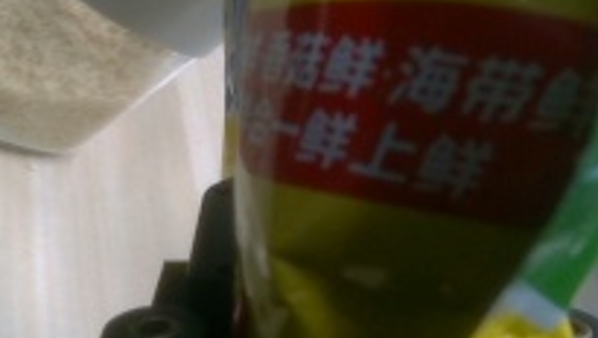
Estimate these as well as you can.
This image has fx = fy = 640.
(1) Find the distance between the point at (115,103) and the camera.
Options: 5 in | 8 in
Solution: 8 in
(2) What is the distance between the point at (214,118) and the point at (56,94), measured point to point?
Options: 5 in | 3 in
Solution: 5 in
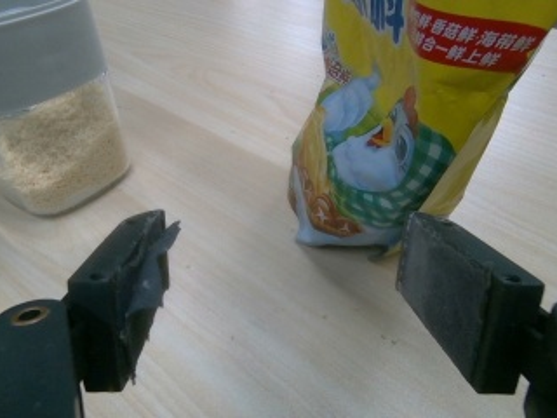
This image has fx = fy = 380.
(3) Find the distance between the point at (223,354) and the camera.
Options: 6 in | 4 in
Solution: 6 in
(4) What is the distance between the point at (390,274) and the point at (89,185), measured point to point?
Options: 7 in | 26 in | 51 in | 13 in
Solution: 7 in
